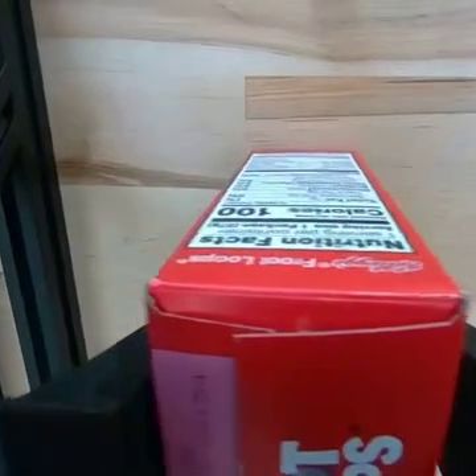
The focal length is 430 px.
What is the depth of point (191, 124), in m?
0.177
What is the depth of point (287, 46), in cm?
16.2
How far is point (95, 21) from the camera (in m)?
0.167
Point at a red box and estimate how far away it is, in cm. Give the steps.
Pixel: (307, 325)
Edges: (150, 314), (463, 314)
Size in the image = 463 - 150 = 313 px
True size ~ 4.2 cm
Depth = focal length * true size / size in the image = 430 * 4.2 / 313 = 5.8 cm
